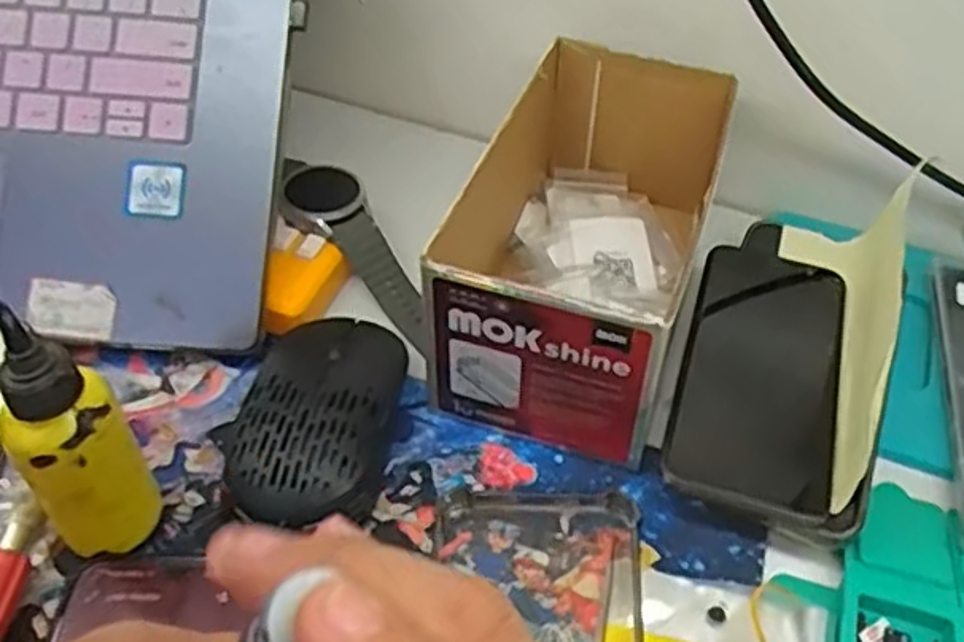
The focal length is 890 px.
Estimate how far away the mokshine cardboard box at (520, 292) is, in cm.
41.1
